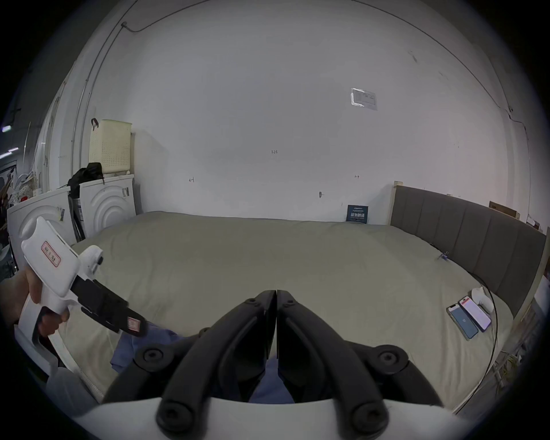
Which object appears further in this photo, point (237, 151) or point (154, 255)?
point (237, 151)

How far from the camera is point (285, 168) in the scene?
3.588 feet

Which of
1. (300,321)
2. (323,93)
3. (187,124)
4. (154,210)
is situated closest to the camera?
(300,321)

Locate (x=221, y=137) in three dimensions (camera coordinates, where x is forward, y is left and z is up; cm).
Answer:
(104.6, 39.1, 59.9)

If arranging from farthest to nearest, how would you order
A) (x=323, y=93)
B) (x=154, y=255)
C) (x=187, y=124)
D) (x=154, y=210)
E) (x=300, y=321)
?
(x=154, y=210)
(x=187, y=124)
(x=323, y=93)
(x=154, y=255)
(x=300, y=321)

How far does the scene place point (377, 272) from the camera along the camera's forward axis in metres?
0.478

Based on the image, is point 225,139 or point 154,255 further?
point 225,139

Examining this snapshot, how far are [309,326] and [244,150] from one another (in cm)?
116.4

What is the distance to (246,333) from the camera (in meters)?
0.063

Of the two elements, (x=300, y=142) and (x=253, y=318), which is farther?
(x=300, y=142)

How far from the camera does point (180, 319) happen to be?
28.1 centimetres

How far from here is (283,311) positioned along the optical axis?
3.15 inches

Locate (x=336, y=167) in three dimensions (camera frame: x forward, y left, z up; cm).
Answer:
(107.1, -43.8, 37.6)

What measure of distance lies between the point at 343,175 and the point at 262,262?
0.886 meters

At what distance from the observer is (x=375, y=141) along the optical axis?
0.994 m

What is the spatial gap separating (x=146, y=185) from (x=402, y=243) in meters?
1.961

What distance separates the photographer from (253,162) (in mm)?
1089

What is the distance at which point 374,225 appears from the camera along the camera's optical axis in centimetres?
107.9

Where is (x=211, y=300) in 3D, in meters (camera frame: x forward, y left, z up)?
(0.355, 0.158, -0.199)

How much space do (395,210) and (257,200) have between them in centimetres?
103.5

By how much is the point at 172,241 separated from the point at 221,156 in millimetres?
706

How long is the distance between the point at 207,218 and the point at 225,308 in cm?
83.9

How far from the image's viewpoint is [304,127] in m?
1.006
